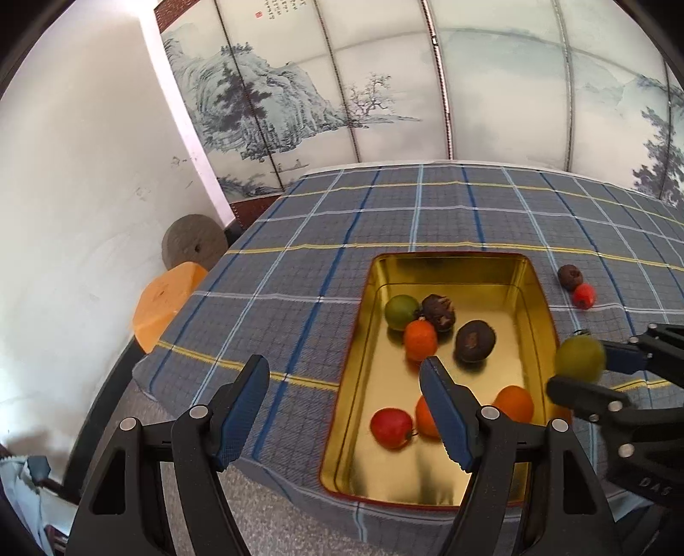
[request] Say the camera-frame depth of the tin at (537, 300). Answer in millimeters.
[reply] Roughly 203 mm.
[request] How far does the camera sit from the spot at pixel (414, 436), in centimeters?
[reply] Roughly 18.5 cm.
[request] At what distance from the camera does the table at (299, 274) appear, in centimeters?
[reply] Roughly 36.8 cm.
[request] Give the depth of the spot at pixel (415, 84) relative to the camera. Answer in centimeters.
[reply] Roughly 71.4 cm.
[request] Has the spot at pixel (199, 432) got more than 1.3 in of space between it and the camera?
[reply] Yes.
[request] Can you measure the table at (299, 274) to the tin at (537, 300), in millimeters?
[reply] Roughly 299 mm.
